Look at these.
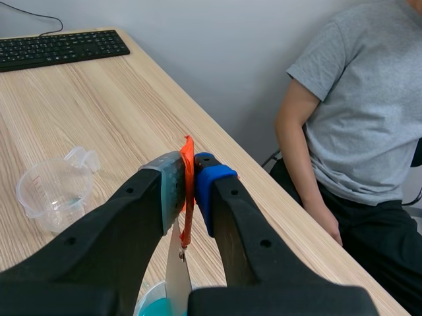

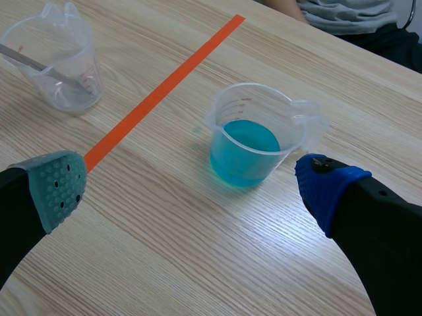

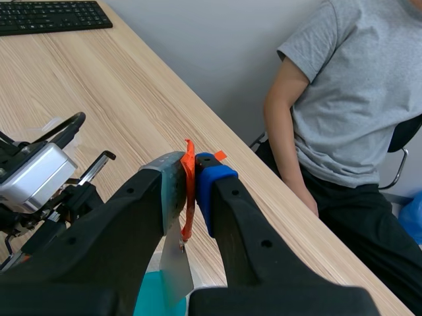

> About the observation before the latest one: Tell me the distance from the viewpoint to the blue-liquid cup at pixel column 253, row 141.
31.3 centimetres
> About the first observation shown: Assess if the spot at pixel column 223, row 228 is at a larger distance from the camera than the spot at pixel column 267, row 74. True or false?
False
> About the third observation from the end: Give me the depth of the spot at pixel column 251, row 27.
80.2 centimetres
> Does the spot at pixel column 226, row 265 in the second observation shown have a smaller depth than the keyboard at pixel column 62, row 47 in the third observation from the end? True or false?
True
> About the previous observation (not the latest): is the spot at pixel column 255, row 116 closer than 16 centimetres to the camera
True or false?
False
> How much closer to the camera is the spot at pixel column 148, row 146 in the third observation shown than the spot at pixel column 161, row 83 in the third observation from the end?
18.9 centimetres
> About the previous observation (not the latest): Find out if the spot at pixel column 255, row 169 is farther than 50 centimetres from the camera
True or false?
False
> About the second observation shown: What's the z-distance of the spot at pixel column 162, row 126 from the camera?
33.7 centimetres
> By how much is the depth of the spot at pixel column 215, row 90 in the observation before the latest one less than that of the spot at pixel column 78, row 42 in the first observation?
31.9 centimetres
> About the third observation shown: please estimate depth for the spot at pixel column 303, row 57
72.6 centimetres
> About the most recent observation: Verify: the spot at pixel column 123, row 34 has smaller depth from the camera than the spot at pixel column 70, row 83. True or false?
False
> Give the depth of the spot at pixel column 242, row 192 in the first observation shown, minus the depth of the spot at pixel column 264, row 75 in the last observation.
-86.9 centimetres
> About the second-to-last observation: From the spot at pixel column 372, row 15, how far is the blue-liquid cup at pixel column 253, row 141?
65.7 centimetres
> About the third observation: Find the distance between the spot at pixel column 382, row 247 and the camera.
66.7 centimetres
